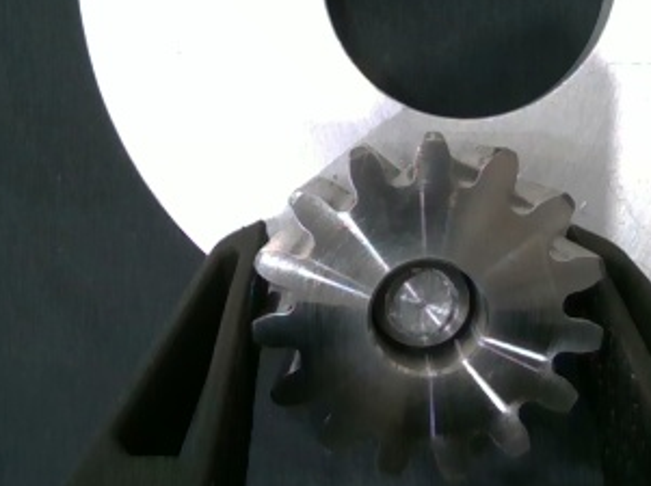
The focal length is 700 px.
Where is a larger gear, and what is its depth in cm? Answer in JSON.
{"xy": [424, 268], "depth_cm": 9.6}
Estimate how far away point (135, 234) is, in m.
0.138
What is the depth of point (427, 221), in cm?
9.4
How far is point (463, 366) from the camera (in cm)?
9.5
